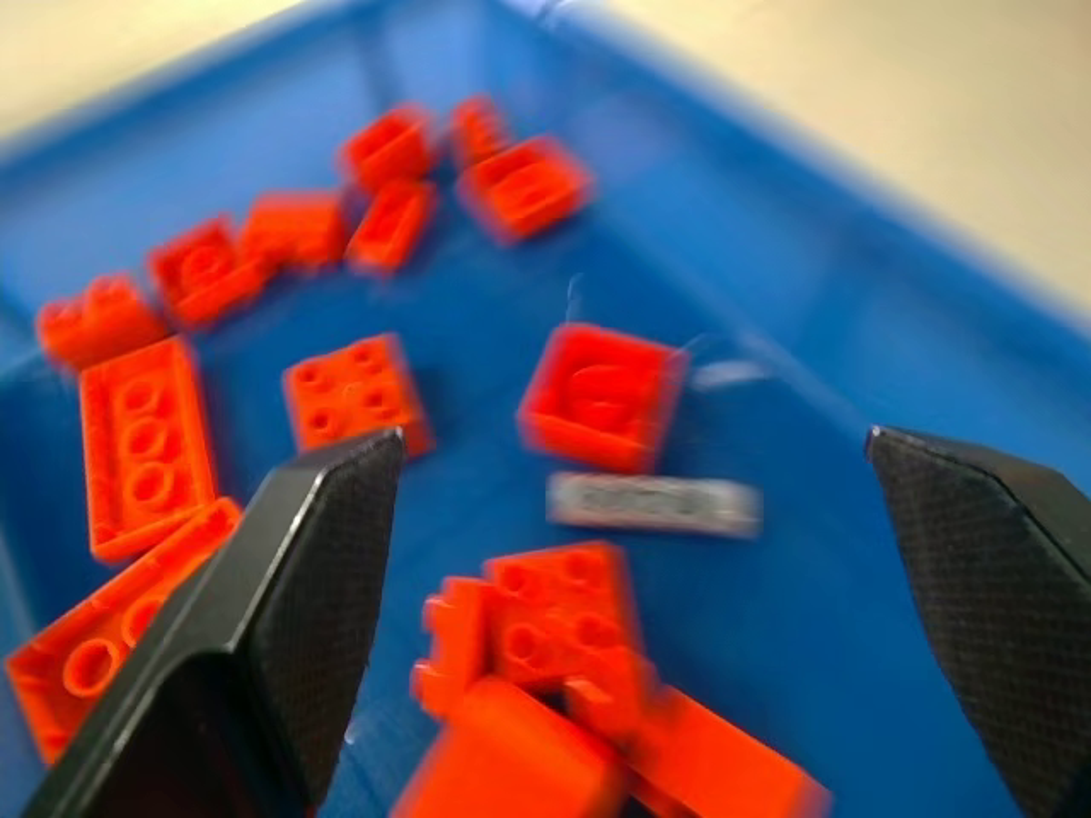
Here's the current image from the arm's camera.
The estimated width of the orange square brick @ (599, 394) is 3.9 cm.
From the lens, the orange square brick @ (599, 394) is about 18.0 cm away.
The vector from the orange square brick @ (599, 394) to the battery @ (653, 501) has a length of 3.3 cm.
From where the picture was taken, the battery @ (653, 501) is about 16.5 cm away.
